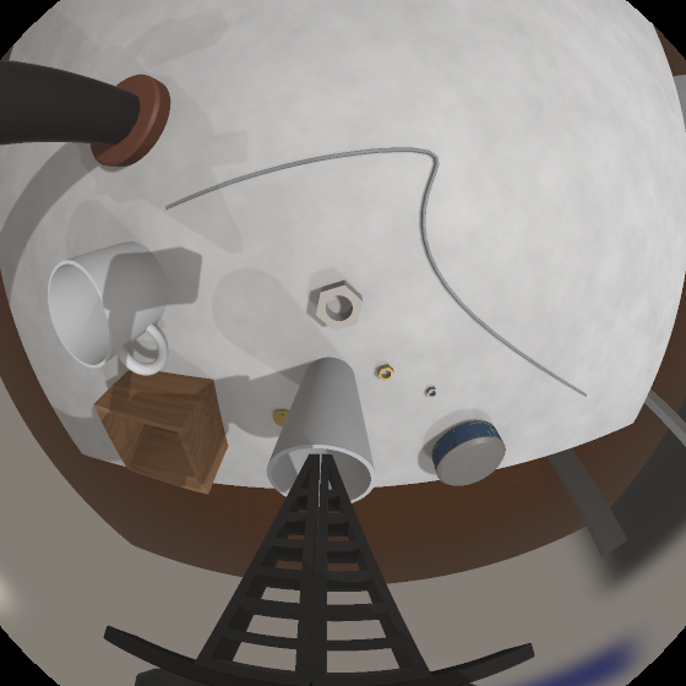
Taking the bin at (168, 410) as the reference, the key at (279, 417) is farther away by 3 inches.
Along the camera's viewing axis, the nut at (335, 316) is 9 inches out.
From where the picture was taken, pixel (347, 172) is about 7 inches away.
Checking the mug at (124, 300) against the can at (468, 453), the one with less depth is the mug.
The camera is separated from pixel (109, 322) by 6 inches.
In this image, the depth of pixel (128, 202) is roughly 7 inches.
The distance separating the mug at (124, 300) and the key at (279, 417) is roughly 7 inches.
